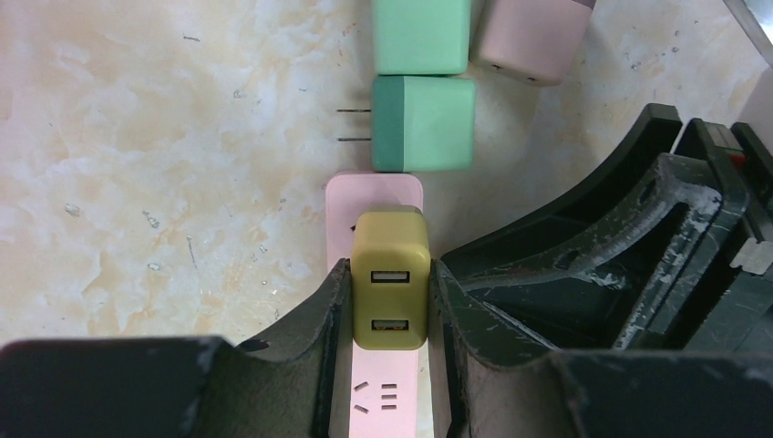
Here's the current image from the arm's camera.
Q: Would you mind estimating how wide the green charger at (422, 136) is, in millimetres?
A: About 44 mm.
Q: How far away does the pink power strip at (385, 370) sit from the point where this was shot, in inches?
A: About 7.7 in.
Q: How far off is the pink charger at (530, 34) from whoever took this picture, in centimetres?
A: About 16.4 cm.
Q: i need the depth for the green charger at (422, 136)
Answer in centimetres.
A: About 17.1 cm.
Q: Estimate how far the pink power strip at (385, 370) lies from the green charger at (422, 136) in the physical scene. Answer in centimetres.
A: About 11.5 cm.
